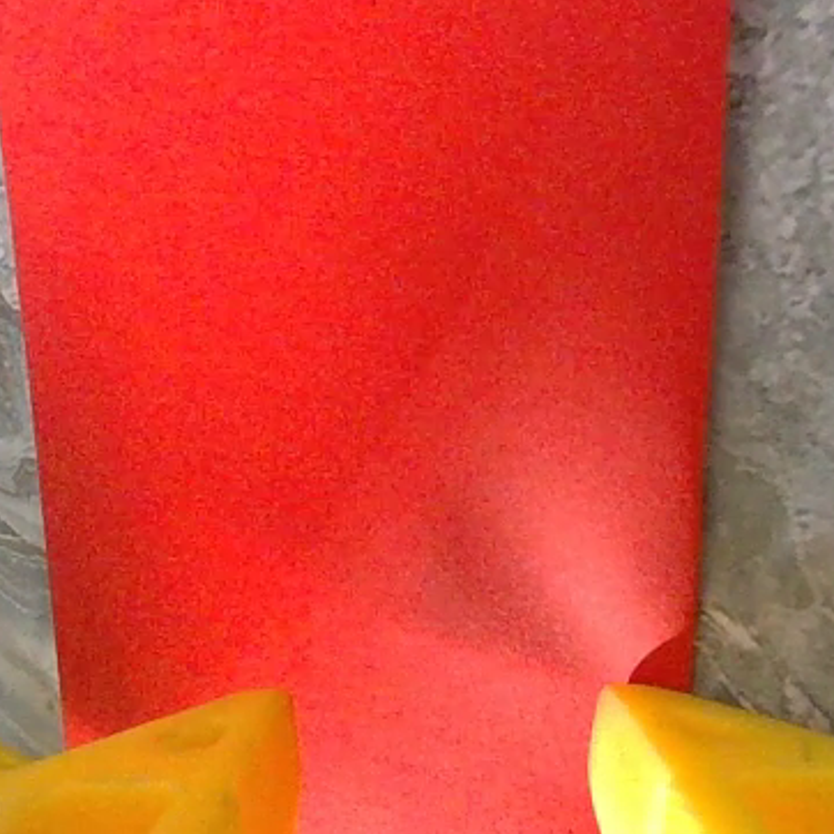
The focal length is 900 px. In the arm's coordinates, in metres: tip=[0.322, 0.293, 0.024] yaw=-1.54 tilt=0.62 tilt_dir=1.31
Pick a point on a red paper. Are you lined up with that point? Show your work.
Red paper: pixel (360, 109)
Spot straight below the gripper: (494, 694)
Gap right in the picture: about -0.013 m
Gap up in the picture: about 0.061 m
Picture right, in the arm's axes = (cos(yaw), sin(yaw)) = (cos(-1.54), sin(-1.54)) = (0.031, -1.000)
Picture up, in the arm's axes = (-sin(yaw), cos(yaw)) = (1.000, 0.031)
Move = gap right * picture right + gap up * picture up = -0.013 * (0.031, -1.000) + 0.061 * (1.000, 0.031) = (0.061, 0.015) m
New position = tip + move = (0.322, 0.293) + (0.061, 0.015) = (0.383, 0.308) m
Distance to move = sqrt(0.061^2 + 0.015^2) = 0.063 m
Lined up (within 0.02 m)? 0.063 >= 0.02, so no
